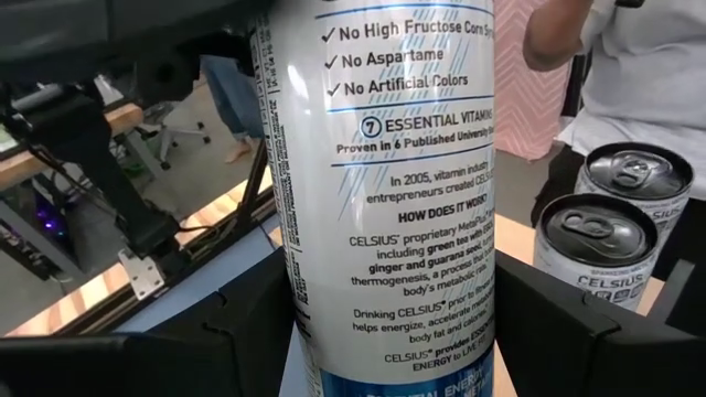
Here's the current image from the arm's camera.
Could the gripper sweep through the whole right half of the photo and hit the placed can located at (633, 171)?
Options: yes | no
yes
Would moving the gripper leftward in the image take it from the placed can located at (633, 171) toward the Arctic Vibe can located at (373, 66)?
Options: yes | no
yes
Does the Arctic Vibe can located at (373, 66) fail to be farther from the lens than the placed can located at (633, 171)?
Options: no | yes
yes
A robot reported the Arctic Vibe can located at (373, 66) as the less distant object compared with the placed can located at (633, 171). Was that report accurate?
Options: no | yes
yes
